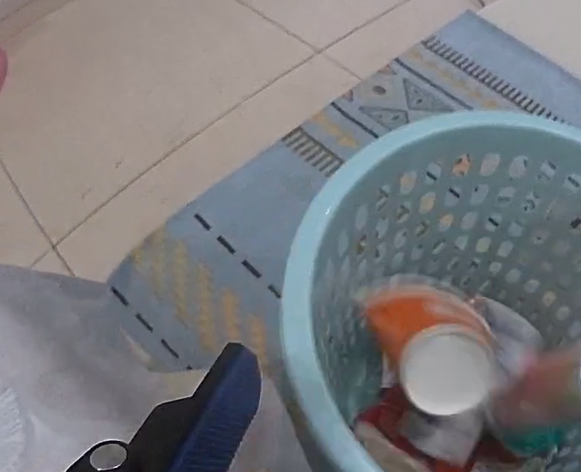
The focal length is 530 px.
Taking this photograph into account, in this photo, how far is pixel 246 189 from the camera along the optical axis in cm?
59.6

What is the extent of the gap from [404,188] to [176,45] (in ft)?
3.818

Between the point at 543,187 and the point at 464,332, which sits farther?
the point at 543,187

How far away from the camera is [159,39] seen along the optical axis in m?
1.337

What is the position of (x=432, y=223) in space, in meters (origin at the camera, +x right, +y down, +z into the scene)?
(0.103, -0.009, 0.373)

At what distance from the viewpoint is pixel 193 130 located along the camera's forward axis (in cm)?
116.8

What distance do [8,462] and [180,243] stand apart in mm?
437

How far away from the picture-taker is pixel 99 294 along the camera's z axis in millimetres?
252

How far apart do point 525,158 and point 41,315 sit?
11.68 inches

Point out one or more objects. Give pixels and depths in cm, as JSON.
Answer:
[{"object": "light blue basket", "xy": [336, 236], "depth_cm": 28.3}, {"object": "orange paper cup", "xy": [423, 331], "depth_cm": 28.3}]

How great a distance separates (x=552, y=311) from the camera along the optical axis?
40.9cm

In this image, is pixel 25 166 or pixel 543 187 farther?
pixel 25 166

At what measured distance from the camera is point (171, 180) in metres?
1.100

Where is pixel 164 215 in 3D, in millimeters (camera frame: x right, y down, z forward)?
(-258, -38, 1056)

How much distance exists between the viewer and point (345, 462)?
0.211 m

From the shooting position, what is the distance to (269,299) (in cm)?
52.8

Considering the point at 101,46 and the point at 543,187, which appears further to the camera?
the point at 101,46

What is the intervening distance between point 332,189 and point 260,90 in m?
0.998
